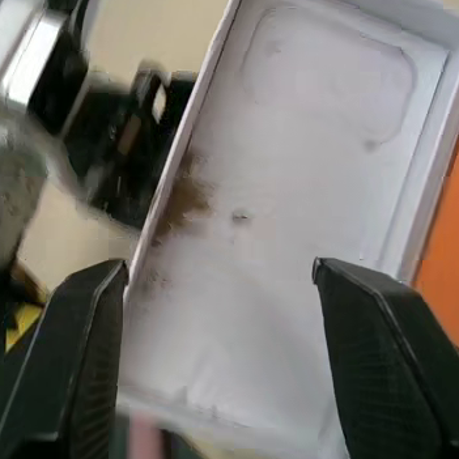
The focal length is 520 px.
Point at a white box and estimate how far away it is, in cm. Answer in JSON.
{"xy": [321, 122], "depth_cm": 20.5}
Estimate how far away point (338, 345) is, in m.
0.091
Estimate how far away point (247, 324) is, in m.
0.194
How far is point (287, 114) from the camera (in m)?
0.205
